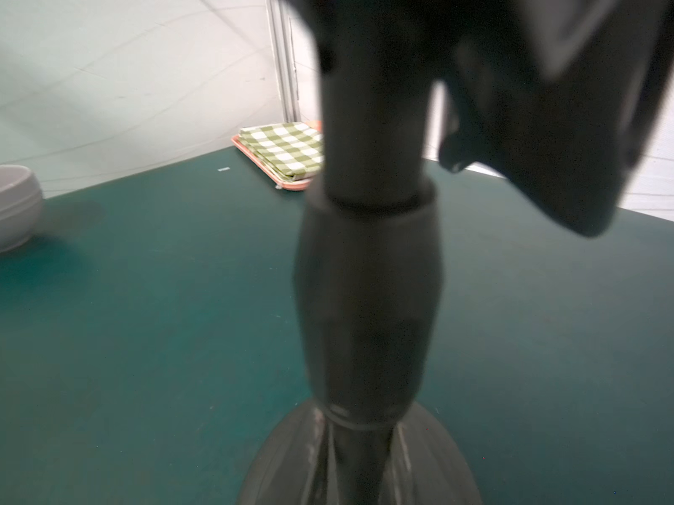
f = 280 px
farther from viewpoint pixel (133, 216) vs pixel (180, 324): pixel (133, 216)
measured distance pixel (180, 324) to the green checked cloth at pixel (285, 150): 38.4 cm
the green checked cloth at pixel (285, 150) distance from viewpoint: 54.4 cm
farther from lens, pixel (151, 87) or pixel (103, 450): pixel (151, 87)
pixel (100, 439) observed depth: 17.7 cm
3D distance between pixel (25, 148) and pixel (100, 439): 48.3 cm
